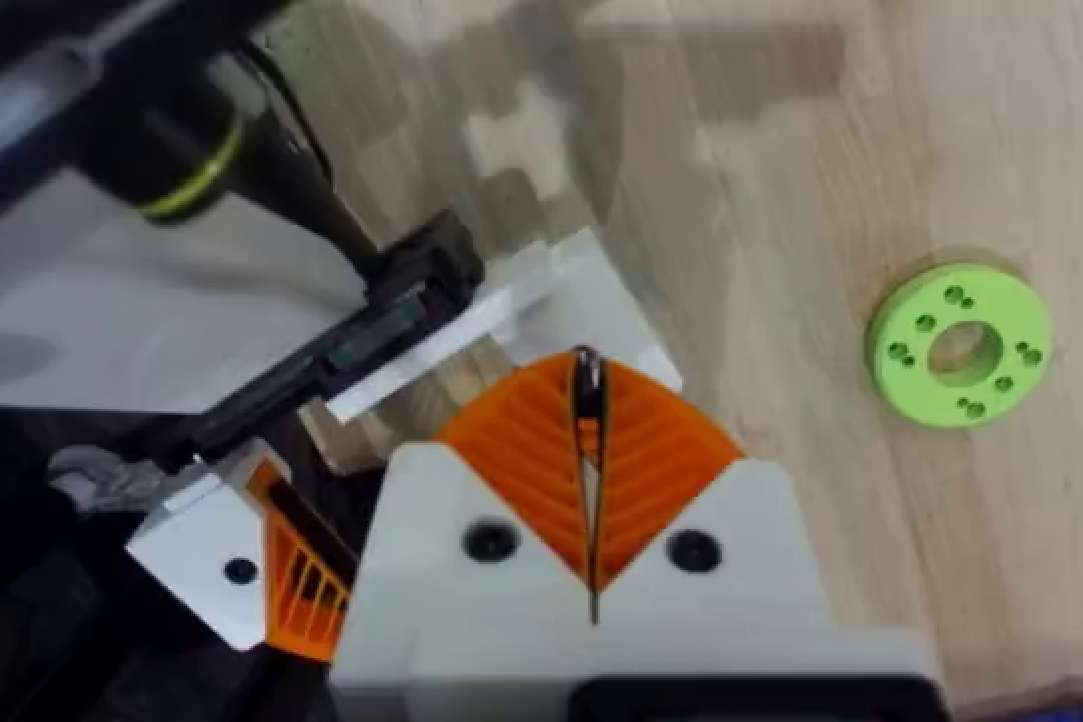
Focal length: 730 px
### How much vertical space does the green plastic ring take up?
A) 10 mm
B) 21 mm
B) 21 mm

